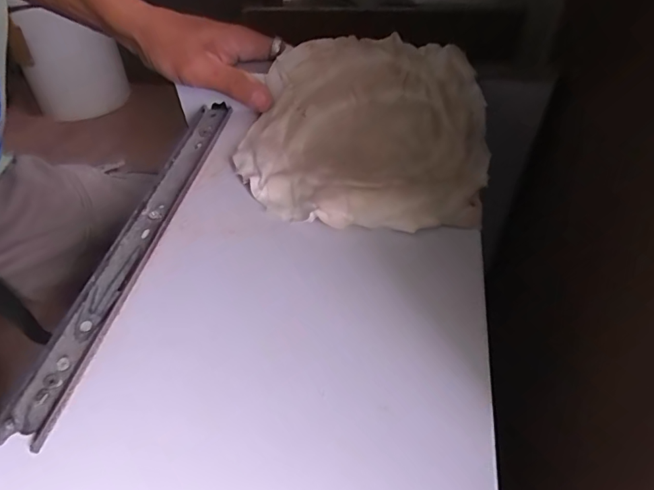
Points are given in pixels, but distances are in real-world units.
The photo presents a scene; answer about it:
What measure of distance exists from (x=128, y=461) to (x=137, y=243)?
13.1cm

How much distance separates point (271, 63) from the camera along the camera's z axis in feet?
1.16

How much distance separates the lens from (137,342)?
238 millimetres

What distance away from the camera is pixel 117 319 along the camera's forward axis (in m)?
0.24

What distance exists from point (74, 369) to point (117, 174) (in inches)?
14.34

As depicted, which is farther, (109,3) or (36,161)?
(36,161)

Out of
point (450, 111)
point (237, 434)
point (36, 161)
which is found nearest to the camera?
point (237, 434)

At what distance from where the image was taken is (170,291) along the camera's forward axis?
0.26 m

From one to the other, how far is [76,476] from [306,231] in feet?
0.56

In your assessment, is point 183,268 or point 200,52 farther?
point 200,52

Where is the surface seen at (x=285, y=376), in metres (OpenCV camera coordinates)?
(-0.020, 0.065, 0.222)

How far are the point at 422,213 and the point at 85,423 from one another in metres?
0.21

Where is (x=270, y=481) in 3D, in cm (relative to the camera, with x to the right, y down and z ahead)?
(-2.4, 10.1, 19.0)

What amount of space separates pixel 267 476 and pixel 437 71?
0.930 feet

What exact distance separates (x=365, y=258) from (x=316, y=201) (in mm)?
46

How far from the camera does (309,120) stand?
325mm

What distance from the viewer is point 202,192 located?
0.31m

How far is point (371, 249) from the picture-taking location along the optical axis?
26.9 centimetres

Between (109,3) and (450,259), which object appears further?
(109,3)

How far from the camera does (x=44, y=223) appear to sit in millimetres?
440

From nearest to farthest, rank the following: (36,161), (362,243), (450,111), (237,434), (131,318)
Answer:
(237,434), (131,318), (362,243), (450,111), (36,161)

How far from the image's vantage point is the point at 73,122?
1081 mm

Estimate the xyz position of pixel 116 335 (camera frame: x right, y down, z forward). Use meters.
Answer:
(-0.114, 0.049, 0.238)
